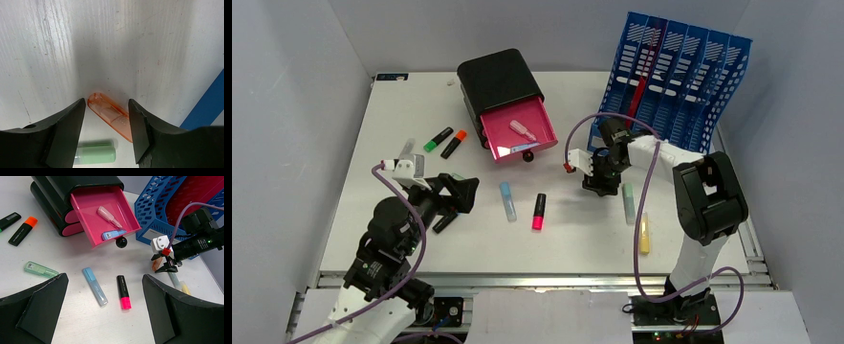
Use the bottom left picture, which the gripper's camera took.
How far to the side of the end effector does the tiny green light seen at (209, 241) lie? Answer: 27.3 cm right
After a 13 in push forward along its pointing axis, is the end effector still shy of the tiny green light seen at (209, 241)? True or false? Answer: False
